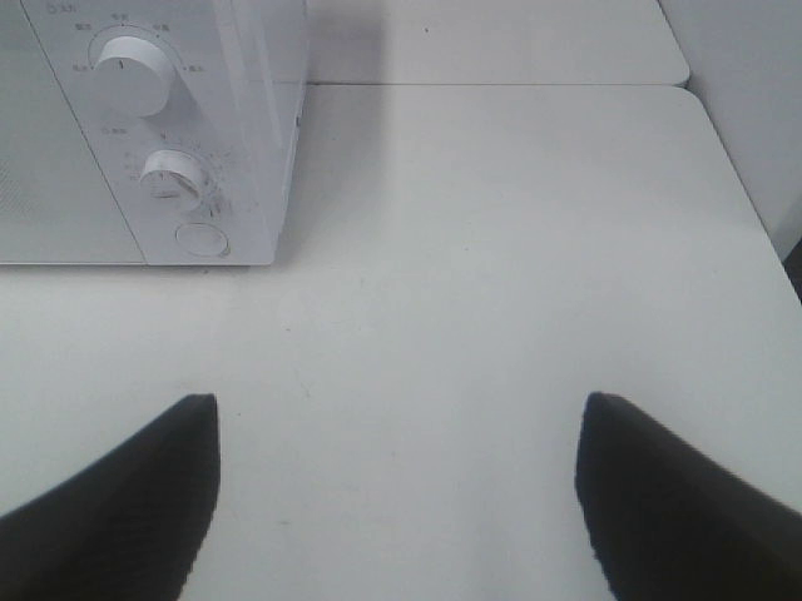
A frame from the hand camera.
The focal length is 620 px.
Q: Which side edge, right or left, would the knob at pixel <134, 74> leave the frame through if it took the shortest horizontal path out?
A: Left.
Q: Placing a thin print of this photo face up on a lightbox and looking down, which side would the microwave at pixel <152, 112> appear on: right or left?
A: Left.
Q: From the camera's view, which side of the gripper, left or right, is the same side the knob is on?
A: Left.
